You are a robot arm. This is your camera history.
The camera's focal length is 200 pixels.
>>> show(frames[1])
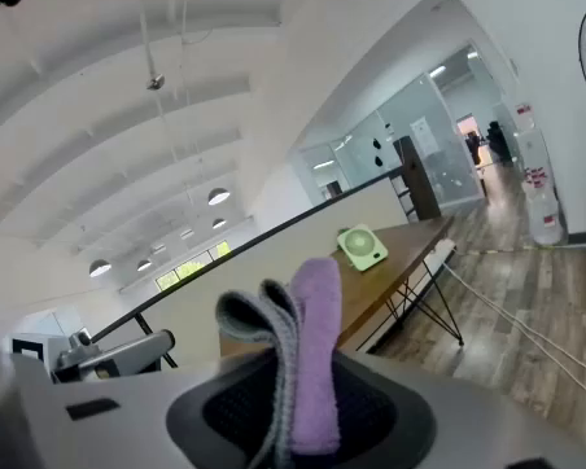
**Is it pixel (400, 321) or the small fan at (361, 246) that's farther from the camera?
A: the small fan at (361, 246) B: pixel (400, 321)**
B

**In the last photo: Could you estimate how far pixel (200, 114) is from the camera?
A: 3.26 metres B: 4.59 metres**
A

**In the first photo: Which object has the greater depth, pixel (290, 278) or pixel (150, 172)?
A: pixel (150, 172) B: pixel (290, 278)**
A

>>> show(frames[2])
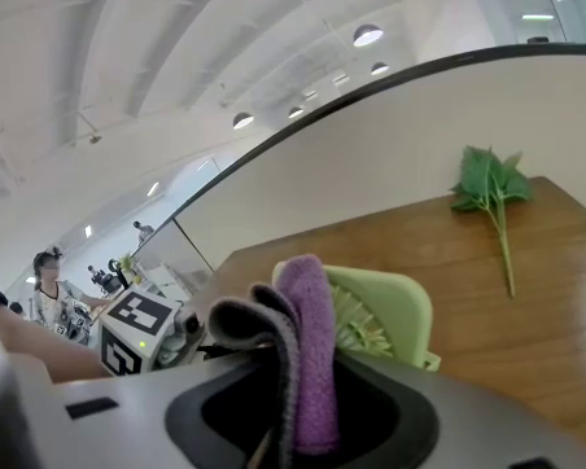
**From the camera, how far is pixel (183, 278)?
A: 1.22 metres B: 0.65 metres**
A

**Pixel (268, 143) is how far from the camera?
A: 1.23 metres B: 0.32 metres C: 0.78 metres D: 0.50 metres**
D

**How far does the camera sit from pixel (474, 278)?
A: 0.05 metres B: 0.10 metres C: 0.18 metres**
C

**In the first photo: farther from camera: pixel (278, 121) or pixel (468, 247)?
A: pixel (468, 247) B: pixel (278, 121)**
B

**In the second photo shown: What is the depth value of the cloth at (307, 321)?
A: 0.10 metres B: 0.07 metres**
A

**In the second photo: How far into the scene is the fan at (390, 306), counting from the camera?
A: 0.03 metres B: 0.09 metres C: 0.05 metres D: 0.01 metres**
B

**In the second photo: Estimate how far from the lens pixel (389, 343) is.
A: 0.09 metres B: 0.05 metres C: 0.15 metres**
A

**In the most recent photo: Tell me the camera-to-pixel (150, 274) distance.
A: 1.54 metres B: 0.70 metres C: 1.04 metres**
C

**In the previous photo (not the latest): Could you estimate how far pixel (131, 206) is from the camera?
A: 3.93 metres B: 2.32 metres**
A

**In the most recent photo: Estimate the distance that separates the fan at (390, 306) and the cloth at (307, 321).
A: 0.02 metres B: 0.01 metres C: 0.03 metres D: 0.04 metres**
D

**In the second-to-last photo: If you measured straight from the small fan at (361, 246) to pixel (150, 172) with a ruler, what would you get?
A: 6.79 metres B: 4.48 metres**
B

